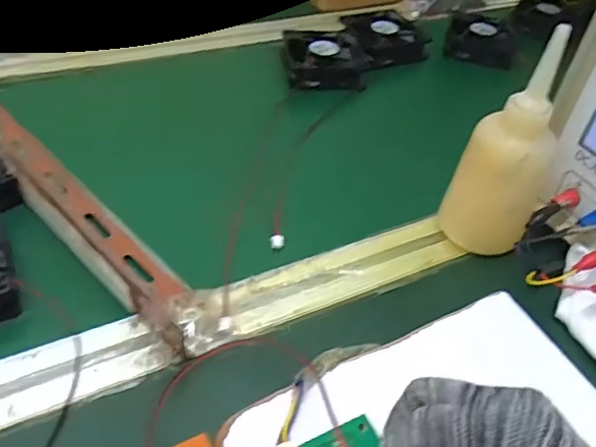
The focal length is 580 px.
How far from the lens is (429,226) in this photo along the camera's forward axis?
0.45 meters

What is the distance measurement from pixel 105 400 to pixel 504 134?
295 mm

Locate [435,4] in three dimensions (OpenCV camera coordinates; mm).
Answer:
(173, -276, 725)

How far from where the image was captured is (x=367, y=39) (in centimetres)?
62.8

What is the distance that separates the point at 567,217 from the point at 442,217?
0.09 meters

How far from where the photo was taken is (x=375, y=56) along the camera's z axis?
622 millimetres

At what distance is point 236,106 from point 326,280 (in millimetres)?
298

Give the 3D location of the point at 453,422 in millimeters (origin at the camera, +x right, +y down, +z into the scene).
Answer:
(64, 82, 238)

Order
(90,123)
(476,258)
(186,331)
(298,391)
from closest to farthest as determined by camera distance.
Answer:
1. (298,391)
2. (186,331)
3. (476,258)
4. (90,123)

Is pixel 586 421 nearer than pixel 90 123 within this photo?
Yes

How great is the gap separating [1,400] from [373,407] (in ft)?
0.66

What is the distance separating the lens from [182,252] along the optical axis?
2.111 feet

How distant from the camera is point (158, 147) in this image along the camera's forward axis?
2.031 ft

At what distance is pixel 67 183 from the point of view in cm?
44.4

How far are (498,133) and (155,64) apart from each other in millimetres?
366

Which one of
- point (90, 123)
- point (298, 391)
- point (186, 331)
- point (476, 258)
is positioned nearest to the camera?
point (298, 391)

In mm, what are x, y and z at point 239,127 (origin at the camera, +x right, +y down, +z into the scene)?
(-64, -105, 637)

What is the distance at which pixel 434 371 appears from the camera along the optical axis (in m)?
0.34

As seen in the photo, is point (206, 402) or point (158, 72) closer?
point (206, 402)

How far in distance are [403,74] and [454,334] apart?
365 millimetres

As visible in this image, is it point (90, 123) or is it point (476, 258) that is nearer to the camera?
point (476, 258)

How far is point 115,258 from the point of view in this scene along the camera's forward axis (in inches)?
15.43

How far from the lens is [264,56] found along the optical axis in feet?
2.02
